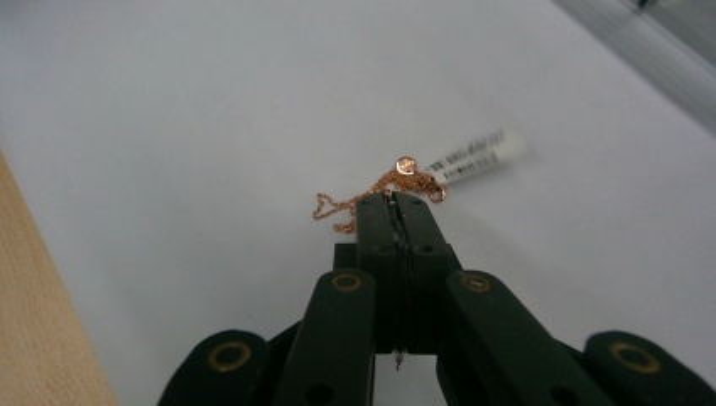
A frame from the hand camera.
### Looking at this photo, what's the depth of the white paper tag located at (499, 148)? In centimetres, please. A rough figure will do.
13cm.

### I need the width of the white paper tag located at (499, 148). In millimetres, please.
12mm.

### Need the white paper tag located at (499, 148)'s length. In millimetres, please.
35mm.

